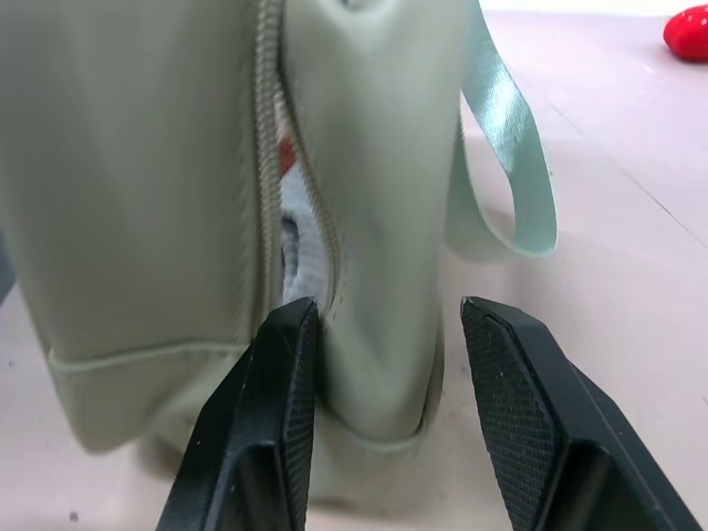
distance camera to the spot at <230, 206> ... 8 centimetres
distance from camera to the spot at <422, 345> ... 8 centimetres
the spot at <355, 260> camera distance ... 8 centimetres
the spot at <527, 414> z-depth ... 7 centimetres
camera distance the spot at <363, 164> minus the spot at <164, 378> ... -2 centimetres
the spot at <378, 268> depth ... 8 centimetres
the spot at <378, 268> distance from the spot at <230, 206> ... 3 centimetres
